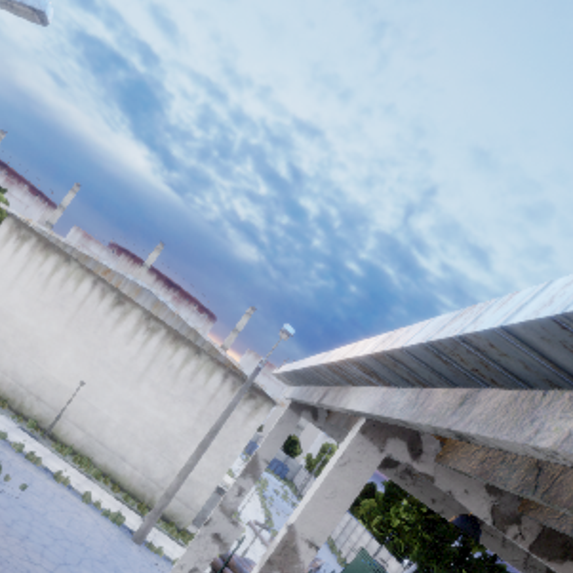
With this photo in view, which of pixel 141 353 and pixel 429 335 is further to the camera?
pixel 141 353

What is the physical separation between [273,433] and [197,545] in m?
2.98

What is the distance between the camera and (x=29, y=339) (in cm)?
2879

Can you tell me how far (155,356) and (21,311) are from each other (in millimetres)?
7070

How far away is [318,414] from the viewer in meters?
13.4

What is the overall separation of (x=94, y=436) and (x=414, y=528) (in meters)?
41.2

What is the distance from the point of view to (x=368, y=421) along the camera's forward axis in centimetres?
650

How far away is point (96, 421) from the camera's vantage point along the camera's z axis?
93.5 feet

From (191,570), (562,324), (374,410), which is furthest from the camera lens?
(191,570)

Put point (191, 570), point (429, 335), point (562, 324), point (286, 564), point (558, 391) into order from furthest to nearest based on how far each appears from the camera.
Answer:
point (191, 570) > point (286, 564) > point (429, 335) > point (558, 391) > point (562, 324)

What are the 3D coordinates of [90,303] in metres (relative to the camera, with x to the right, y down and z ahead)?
(-9.88, 0.92, 29.41)

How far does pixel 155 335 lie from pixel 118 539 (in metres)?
10.6

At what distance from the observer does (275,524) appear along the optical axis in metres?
50.4

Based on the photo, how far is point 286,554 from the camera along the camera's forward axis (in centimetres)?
618

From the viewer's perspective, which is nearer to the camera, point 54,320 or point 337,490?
point 337,490

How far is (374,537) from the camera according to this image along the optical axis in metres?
55.2

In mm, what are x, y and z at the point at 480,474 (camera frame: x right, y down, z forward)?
(1645, 1662, 5390)

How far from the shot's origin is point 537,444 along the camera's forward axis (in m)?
2.67

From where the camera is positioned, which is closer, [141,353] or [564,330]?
[564,330]

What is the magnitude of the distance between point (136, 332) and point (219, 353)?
4287mm

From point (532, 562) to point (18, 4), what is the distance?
14.4 metres

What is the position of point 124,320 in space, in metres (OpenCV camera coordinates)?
(-8.16, 1.78, 29.46)

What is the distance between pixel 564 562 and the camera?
6.48 meters
